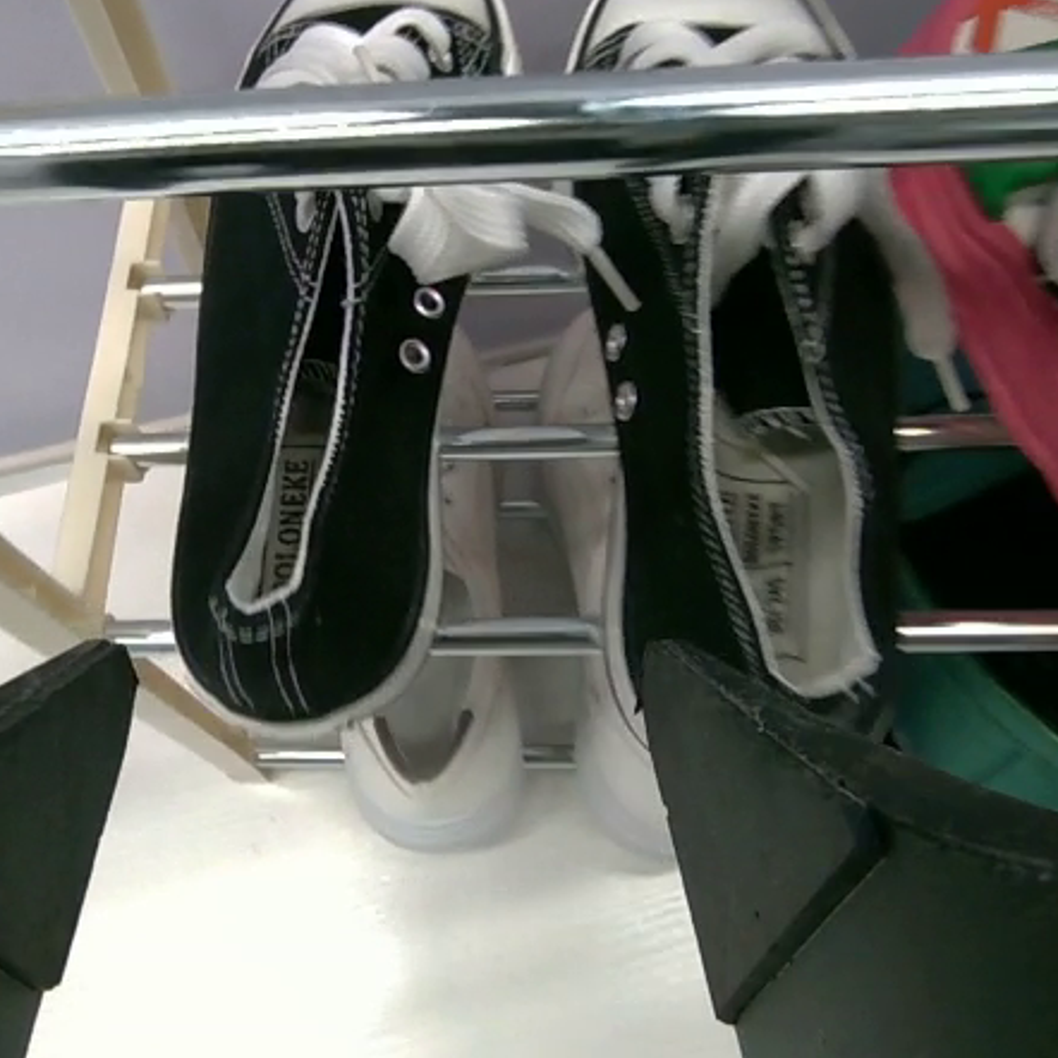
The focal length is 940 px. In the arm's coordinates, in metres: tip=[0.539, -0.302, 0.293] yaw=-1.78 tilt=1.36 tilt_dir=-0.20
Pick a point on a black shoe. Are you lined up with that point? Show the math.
Black shoe: at (305, 594)
Spot straight below the gripper: (447, 884)
Error right in the picture ≈ -0.021 m
Error up in the picture ≈ 0.027 m
Picture right, in the arm's axes = (cos(yaw), sin(yaw)) = (cos(-1.78), sin(-1.78)) = (-0.208, -0.978)
Picture up, in the arm's axes = (-sin(yaw), cos(yaw)) = (0.978, -0.208)
Move = error right × picture right + error up × picture up = -0.021 × (-0.208, -0.978) + 0.027 × (0.978, -0.208) = (0.031, 0.015) m
New position = tip + move = (0.539, -0.302) + (0.031, 0.015) = (0.570, -0.287) m
Distance to move = √(0.031² + 0.015²) = 0.034 m
Lined up (within 0.02 m)? 0.034 ≥ 0.02, so no
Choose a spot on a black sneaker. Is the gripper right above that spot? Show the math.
Black sneaker: at (752, 360)
Spot straight below the gripper: (447, 884)
Error right in the picture ≈ 0.079 m
Error up in the picture ≈ 0.081 m
Picture right, in the arm's axes = (cos(yaw), sin(yaw)) = (cos(-1.78), sin(-1.78)) = (-0.208, -0.978)
Picture up, in the arm's axes = (-sin(yaw), cos(yaw)) = (0.978, -0.208)
Move = error right × picture right + error up × picture up = 0.079 × (-0.208, -0.978) + 0.081 × (0.978, -0.208) = (0.063, -0.094) m
New position = tip + move = (0.539, -0.302) + (0.063, -0.094) = (0.602, -0.396) m
Distance to move = √(0.063² + (-0.094)²) = 0.113 m
Lined up (within 0.02 m)? 0.113 ≥ 0.02, so no
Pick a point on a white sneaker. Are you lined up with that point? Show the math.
White sneaker: at (618, 786)
Spot straight below the gripper: (447, 884)
Error right in the picture ≈ 0.064 m
Error up in the picture ≈ 0.023 m
Picture right, in the arm's axes = (cos(yaw), sin(yaw)) = (cos(-1.78), sin(-1.78)) = (-0.208, -0.978)
Picture up, in the arm's axes = (-sin(yaw), cos(yaw)) = (0.978, -0.208)
Move = error right × picture right + error up × picture up = 0.064 × (-0.208, -0.978) + 0.023 × (0.978, -0.208) = (0.009, -0.067) m
New position = tip + move = (0.539, -0.302) + (0.009, -0.067) = (0.548, -0.369) m
Distance to move = √(0.009² + (-0.067)²) = 0.068 m
Lined up (within 0.02 m)? 0.068 ≥ 0.02, so no
